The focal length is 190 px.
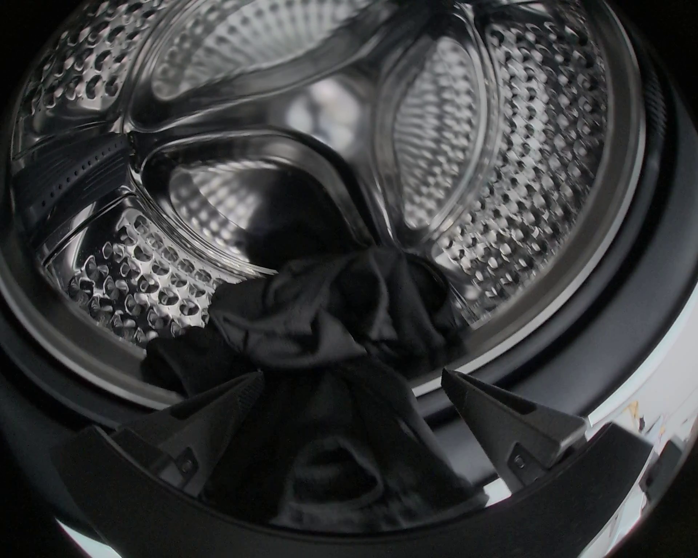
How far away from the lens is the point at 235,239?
25.1cm

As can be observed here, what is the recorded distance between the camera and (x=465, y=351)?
118 millimetres

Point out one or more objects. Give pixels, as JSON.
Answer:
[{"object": "drum", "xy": [508, 145]}]

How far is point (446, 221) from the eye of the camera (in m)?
0.295

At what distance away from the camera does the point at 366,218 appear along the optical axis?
0.245 m

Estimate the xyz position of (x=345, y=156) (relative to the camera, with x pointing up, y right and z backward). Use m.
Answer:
(0.130, -0.004, -0.182)

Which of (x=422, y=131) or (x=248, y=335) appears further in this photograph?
(x=422, y=131)

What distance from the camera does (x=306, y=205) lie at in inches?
8.66

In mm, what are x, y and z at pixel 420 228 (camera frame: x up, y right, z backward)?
(84, 121, -304)

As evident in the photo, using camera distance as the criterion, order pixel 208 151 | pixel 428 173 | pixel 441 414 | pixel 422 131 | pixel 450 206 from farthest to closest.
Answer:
pixel 450 206, pixel 428 173, pixel 422 131, pixel 208 151, pixel 441 414

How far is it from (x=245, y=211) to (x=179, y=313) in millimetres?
147

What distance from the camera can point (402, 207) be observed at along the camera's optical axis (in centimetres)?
25.9

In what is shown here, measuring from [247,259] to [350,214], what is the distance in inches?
7.03

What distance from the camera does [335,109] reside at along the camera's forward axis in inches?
5.77

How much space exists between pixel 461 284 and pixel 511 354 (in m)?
0.186

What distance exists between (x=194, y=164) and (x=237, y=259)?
0.153m

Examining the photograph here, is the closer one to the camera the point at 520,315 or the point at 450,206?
the point at 520,315

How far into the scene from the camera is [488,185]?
232 millimetres
